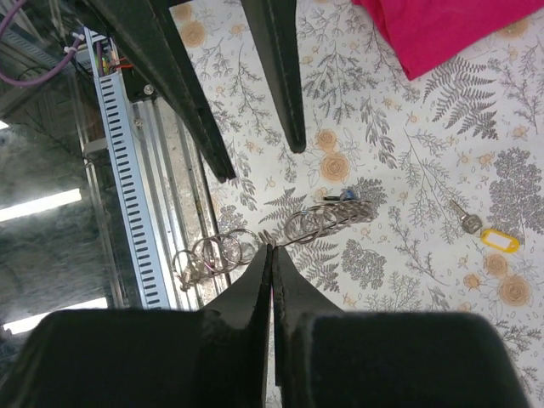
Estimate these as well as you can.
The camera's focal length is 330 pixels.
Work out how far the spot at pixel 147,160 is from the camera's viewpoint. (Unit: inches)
19.2 inches.
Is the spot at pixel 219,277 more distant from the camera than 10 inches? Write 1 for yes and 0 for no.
1
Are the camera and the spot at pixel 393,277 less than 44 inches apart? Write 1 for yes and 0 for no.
1
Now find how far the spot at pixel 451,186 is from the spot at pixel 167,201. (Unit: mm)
399 millimeters.
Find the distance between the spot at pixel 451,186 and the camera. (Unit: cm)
44.9 centimeters.
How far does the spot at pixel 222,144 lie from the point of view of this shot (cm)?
11.6 centimeters.
